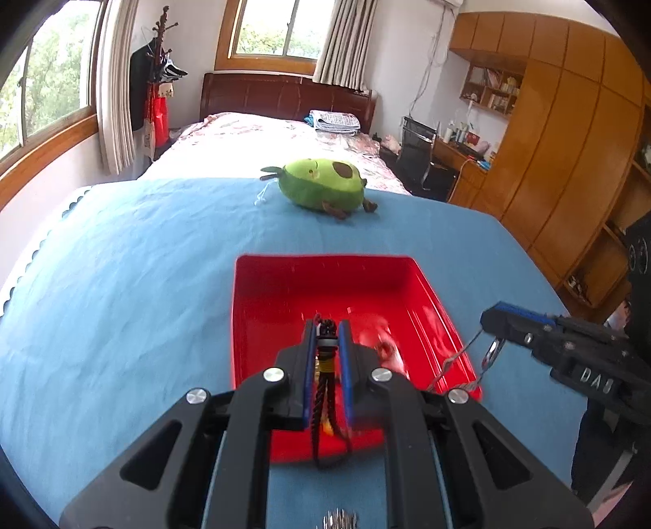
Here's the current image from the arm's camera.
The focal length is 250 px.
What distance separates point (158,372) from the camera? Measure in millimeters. 214 mm
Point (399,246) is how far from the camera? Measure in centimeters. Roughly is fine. 47 cm
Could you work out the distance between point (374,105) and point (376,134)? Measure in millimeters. 363 mm
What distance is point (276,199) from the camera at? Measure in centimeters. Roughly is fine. 50 cm
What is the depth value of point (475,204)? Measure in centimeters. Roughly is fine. 188 cm
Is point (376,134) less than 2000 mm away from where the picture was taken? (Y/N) N
